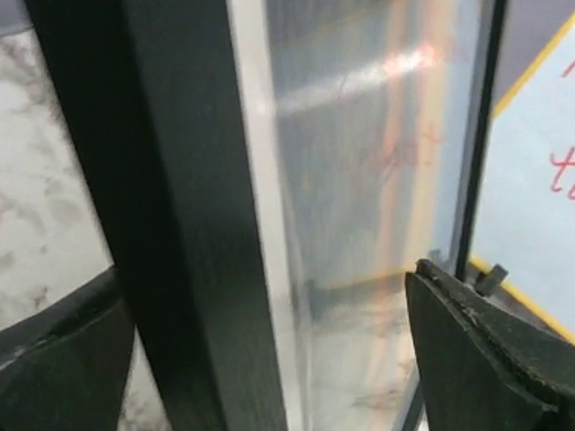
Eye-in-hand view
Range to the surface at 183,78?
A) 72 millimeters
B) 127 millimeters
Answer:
A
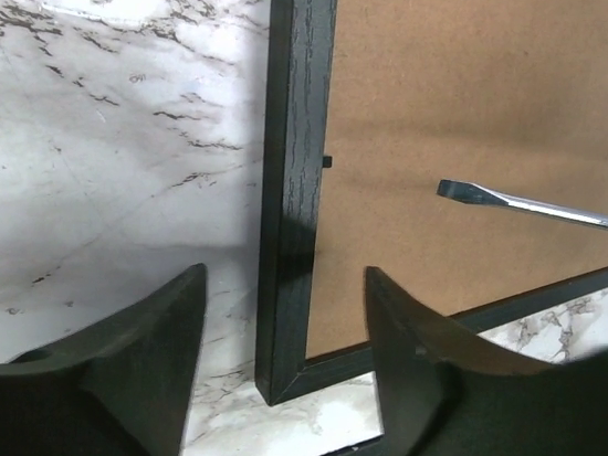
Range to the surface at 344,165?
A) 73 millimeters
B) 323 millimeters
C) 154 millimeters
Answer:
C
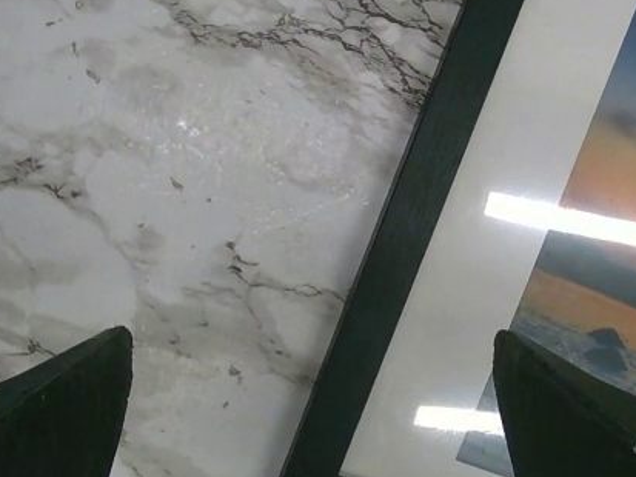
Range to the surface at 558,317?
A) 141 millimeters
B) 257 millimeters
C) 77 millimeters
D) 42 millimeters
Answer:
B
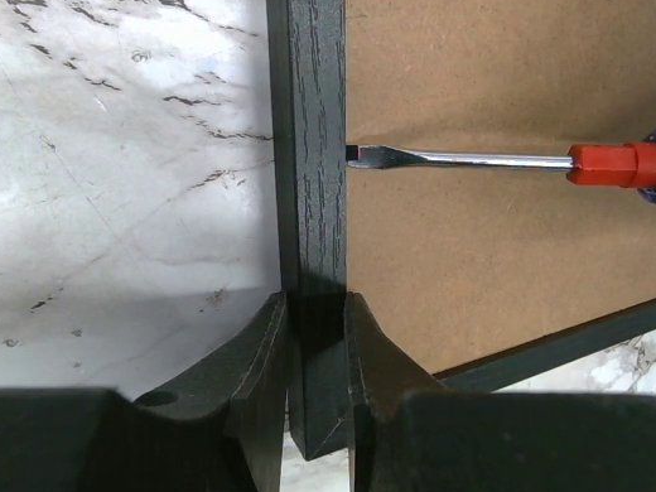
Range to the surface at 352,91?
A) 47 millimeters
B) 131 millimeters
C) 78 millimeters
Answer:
B
